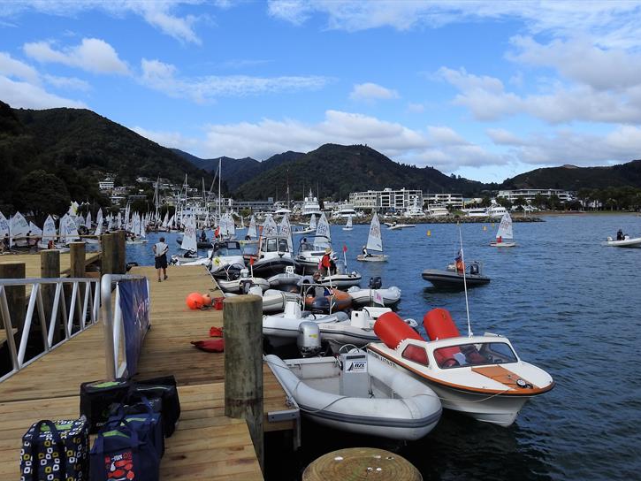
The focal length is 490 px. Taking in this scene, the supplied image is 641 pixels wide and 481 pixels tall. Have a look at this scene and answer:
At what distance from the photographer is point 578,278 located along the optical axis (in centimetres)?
3400

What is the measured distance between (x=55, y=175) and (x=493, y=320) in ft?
225

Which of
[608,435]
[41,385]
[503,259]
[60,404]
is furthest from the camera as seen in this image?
[503,259]

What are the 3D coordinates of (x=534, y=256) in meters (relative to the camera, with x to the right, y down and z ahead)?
(21.68, 1.67, 50.34)

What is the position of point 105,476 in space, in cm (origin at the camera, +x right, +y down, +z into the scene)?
(-149, 163, 338)

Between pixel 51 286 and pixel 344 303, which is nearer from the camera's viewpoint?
pixel 51 286

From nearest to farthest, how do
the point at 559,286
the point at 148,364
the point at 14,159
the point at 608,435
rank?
the point at 148,364, the point at 608,435, the point at 559,286, the point at 14,159

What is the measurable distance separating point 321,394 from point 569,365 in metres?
9.76

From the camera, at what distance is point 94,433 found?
4.23 m

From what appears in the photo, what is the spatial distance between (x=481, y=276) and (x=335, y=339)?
1926cm

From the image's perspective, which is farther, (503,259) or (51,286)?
(503,259)

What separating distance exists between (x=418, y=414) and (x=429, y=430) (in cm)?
41

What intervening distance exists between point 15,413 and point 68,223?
154 ft

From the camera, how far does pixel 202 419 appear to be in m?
4.97

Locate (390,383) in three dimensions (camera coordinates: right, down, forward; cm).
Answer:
(136, 279, 963)

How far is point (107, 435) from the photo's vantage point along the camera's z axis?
3.46 metres

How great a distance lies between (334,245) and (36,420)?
2792 inches

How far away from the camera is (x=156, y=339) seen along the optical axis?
32.3ft

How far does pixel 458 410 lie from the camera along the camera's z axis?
33.3 ft

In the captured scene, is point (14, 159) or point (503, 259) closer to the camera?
point (503, 259)

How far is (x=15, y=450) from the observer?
4053 mm

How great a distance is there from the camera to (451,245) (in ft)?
238

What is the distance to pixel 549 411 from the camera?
11527 mm
